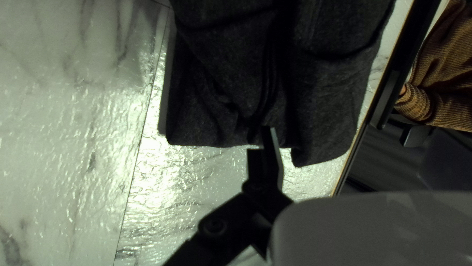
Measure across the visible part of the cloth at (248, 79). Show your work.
Actual span ≈ 14.9 cm
Edges: (171, 77), (366, 84)
Span in pixels = √((366 − 171)² + (84 − 77)²) = 195 px
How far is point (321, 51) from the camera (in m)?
0.168
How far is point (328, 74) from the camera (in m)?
0.174
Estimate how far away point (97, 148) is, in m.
0.176
